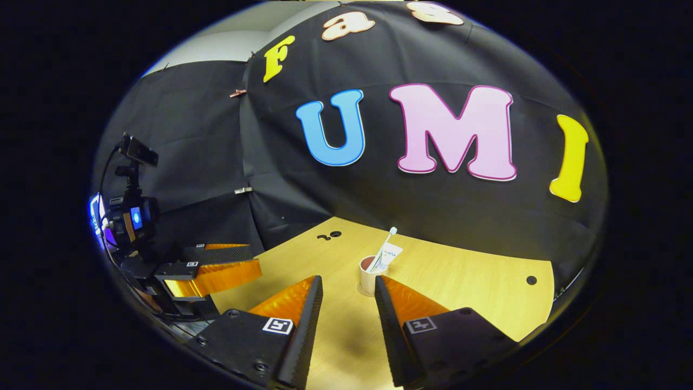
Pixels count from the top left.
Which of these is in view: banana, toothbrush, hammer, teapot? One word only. Toothbrush
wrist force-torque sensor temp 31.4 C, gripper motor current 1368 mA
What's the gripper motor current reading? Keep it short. 1368 mA
More than 0.2 meters between the camera and the cup @ x=370, y=277? Yes or no? yes
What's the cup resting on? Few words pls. a light wooden table
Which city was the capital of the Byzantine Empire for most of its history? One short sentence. Constantinople was its capital for most of its history.
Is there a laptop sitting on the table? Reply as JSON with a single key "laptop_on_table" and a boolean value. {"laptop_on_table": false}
